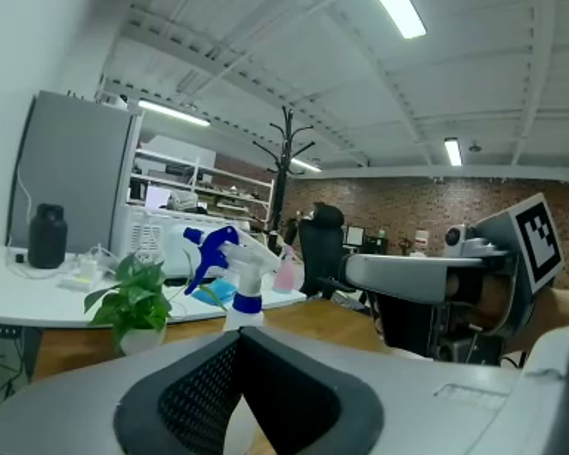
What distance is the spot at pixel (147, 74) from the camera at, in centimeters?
209.7 cm.
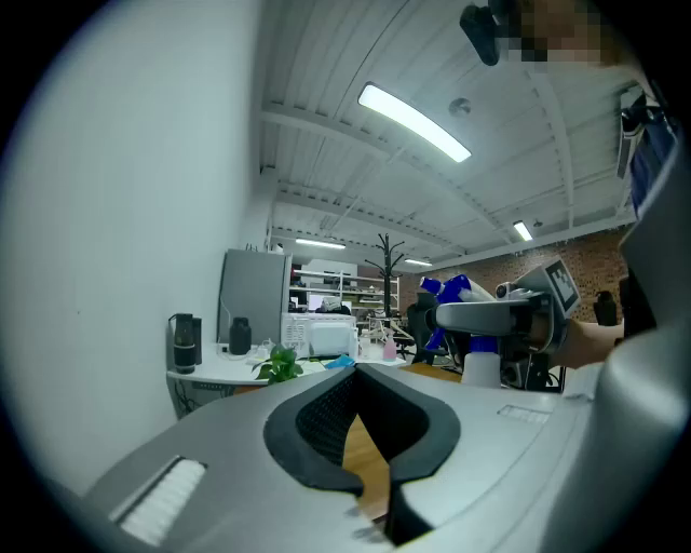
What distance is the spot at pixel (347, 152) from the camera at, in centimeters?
159.5 cm.
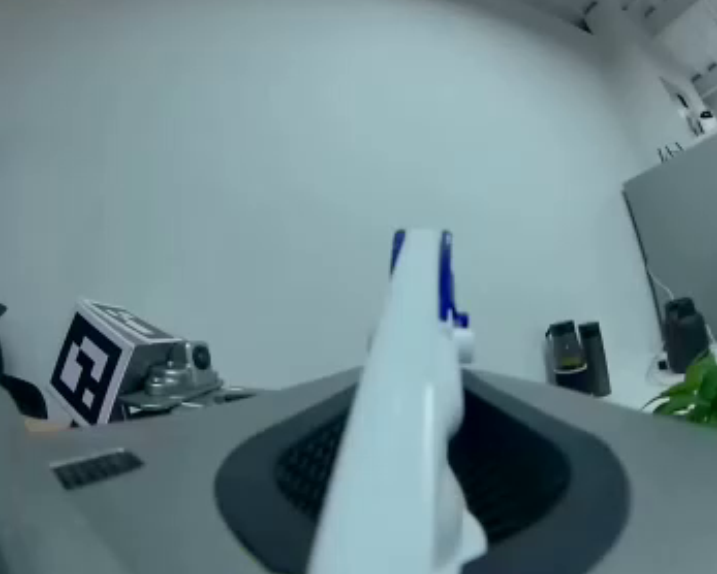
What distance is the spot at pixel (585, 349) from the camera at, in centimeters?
73.9 cm.
